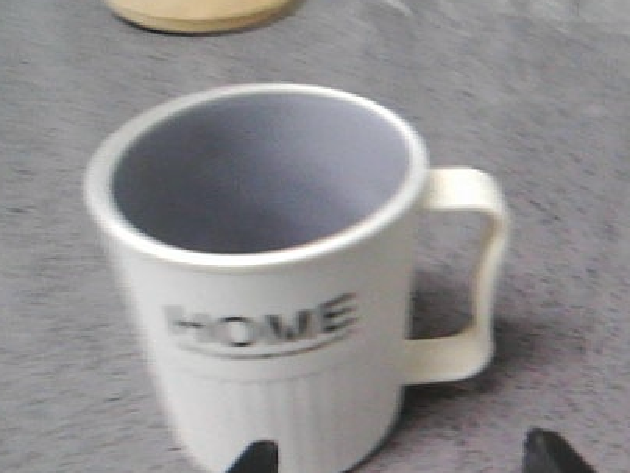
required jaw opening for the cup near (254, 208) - 10.3 cm
